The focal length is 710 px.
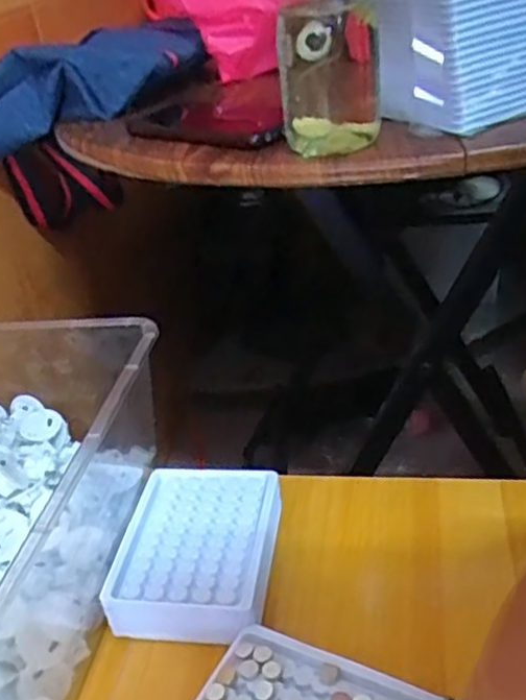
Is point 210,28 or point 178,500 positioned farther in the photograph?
point 210,28

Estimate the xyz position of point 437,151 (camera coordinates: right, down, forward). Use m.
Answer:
(0.125, -0.140, 0.535)

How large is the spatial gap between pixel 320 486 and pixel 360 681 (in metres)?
0.19

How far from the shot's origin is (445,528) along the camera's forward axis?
0.51 m

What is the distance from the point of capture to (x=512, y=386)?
65.31 inches

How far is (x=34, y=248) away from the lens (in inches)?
36.40

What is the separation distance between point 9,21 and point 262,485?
661 mm

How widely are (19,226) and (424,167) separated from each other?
1.808 ft

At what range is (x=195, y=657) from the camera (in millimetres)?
432

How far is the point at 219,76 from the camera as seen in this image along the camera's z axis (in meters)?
0.80

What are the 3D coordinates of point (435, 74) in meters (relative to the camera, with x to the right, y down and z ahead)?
(0.125, -0.197, 0.546)

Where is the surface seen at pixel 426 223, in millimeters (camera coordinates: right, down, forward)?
(345, -260, 1552)

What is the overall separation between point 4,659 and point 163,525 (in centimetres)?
13.5

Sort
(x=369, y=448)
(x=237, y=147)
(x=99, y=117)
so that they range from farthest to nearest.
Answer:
1. (x=369, y=448)
2. (x=99, y=117)
3. (x=237, y=147)

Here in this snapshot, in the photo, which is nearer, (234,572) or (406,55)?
(234,572)

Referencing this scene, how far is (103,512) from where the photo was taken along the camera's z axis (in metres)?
0.50

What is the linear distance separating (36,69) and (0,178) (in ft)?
0.51

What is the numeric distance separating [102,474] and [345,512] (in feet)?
0.61

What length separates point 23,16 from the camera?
89.7 centimetres

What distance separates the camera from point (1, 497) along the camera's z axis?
476mm

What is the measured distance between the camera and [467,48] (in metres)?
0.56

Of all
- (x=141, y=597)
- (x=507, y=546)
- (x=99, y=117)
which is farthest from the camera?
(x=99, y=117)

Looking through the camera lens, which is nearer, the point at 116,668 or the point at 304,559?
the point at 116,668
